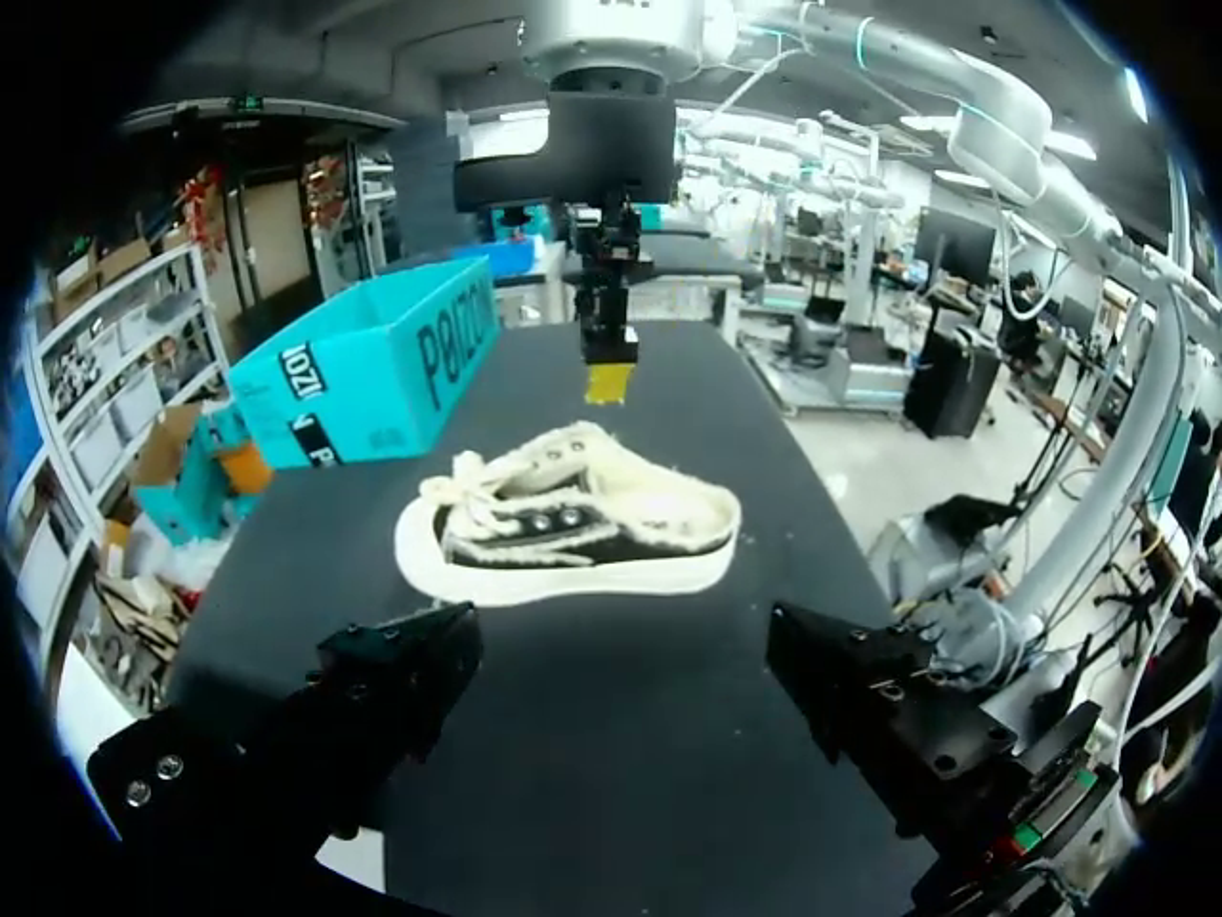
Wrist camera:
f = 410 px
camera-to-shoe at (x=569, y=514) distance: 232mm.
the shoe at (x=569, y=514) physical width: 118mm.
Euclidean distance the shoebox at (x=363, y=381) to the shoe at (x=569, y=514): 289mm.
